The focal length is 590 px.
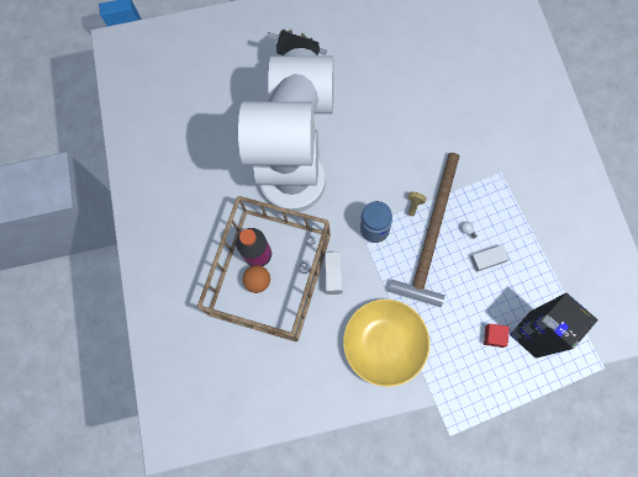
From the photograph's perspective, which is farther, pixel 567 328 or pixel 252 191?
pixel 252 191

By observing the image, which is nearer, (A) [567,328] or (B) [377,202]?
(A) [567,328]

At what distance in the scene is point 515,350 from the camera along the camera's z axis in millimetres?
1180

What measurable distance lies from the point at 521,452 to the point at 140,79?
1.662 meters

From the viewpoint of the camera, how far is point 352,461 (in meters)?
2.019

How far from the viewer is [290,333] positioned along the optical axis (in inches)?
43.90

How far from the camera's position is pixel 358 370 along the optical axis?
1.160 m

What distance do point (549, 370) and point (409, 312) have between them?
0.974ft

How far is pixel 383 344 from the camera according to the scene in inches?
46.93

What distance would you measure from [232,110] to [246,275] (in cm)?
40.2

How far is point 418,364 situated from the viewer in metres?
1.160

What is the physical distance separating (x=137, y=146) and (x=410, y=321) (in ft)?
2.339

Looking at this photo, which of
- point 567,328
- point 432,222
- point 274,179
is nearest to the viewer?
point 567,328

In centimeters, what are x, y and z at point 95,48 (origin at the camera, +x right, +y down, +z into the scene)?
(-53.0, -45.1, 141.3)

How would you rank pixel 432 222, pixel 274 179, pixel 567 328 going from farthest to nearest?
pixel 432 222 > pixel 274 179 > pixel 567 328

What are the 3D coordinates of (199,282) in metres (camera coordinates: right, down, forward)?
(-0.249, 0.092, 1.249)

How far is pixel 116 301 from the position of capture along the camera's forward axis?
86.76 inches

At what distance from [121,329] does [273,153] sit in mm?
1433

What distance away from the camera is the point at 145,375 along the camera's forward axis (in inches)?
47.39

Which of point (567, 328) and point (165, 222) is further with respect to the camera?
point (165, 222)

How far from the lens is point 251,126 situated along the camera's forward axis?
37.94 inches

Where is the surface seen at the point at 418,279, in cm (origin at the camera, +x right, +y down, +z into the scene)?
(20.2, 8.2, 120.2)

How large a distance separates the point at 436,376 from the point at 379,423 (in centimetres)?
94.4
